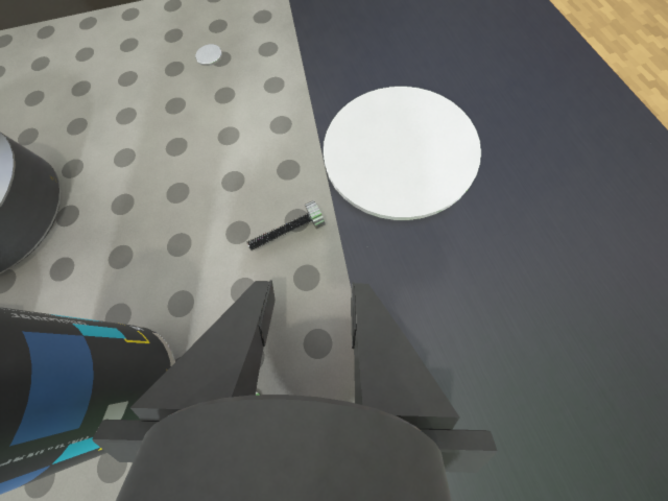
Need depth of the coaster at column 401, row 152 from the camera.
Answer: 176 mm
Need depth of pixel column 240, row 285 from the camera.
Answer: 161 mm
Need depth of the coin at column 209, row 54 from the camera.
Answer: 215 mm
